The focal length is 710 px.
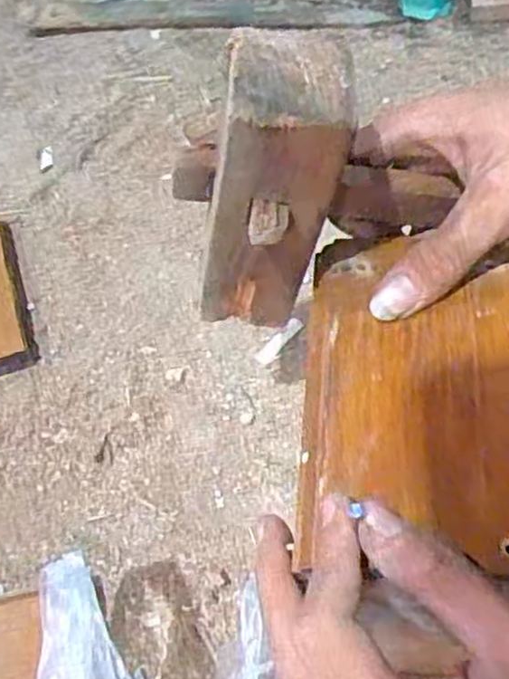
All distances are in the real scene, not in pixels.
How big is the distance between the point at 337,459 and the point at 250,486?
0.18 m

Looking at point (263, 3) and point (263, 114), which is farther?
point (263, 3)

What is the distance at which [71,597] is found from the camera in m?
0.29

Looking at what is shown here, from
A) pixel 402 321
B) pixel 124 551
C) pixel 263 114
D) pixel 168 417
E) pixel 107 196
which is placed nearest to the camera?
pixel 263 114

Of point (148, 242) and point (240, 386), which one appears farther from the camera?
point (148, 242)

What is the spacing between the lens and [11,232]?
1.825ft

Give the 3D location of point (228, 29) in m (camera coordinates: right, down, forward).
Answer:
(-0.024, -0.291, 0.686)

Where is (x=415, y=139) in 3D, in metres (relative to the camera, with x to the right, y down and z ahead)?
(0.065, -0.080, 0.288)

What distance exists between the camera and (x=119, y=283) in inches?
20.51

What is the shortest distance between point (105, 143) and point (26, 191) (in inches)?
2.95

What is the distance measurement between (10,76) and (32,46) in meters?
0.04

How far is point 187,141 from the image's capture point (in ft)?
1.94

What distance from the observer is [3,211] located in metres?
0.57

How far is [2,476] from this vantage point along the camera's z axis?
0.45 metres

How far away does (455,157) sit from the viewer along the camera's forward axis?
28.2 cm

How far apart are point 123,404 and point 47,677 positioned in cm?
21.3

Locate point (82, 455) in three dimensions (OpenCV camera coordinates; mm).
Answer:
(-108, 74, 448)

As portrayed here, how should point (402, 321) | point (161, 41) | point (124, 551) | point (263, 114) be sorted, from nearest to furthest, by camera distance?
point (263, 114) < point (402, 321) < point (124, 551) < point (161, 41)

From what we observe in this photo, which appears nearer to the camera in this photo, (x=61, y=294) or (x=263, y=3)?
(x=61, y=294)

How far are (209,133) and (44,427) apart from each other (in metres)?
0.28

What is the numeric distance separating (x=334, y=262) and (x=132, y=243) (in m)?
0.27

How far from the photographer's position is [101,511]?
16.87 inches

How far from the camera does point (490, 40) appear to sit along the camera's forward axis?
0.66 m
